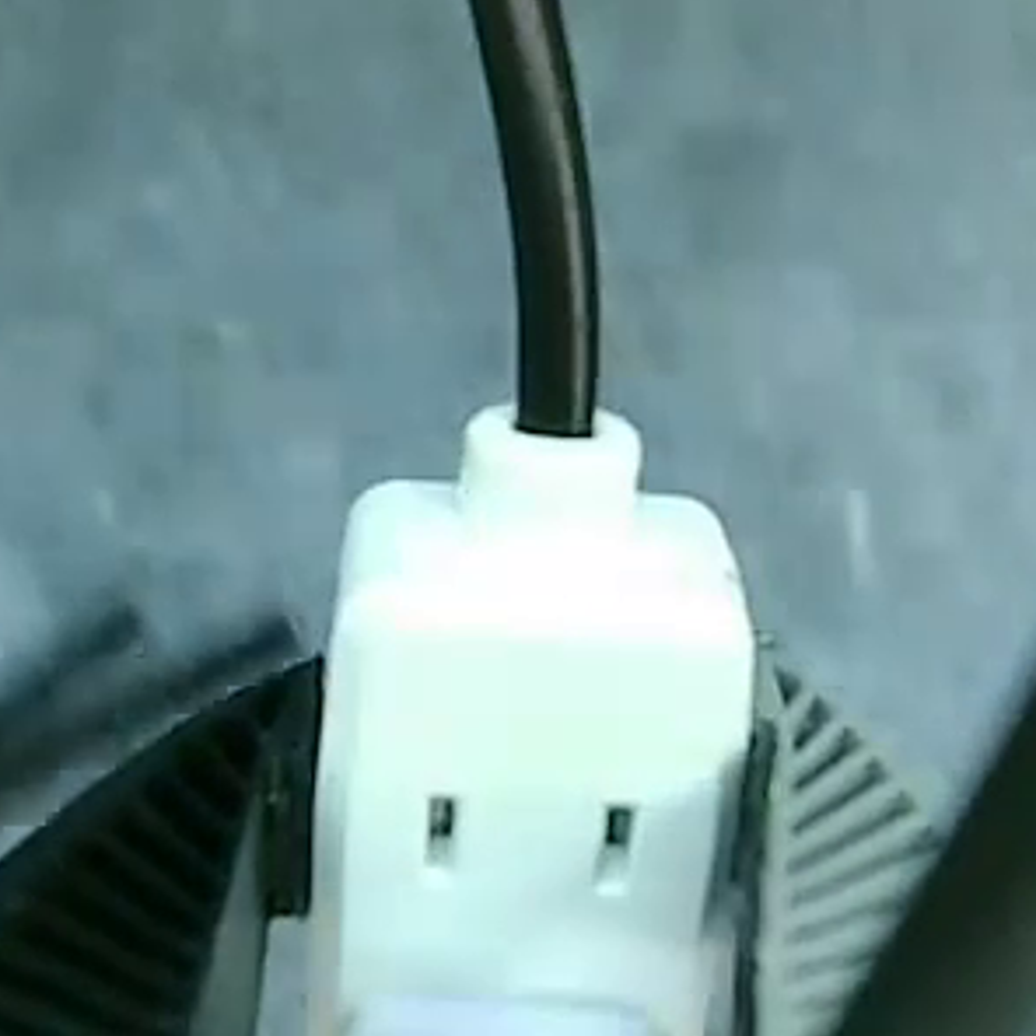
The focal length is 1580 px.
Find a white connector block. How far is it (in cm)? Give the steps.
Pixel: (540, 649)
Edges: (318, 781), (734, 802)
Span in pixels = √((734 - 318)² + (802 - 781)²) = 417 px
Physical span ≈ 3.0 cm
Distance from the camera = focal length · physical span / span in pixels = 1580 · 3.0 / 417 = 11.4 cm
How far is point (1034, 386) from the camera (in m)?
0.169
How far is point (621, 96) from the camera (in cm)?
16.0
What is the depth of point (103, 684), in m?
0.174
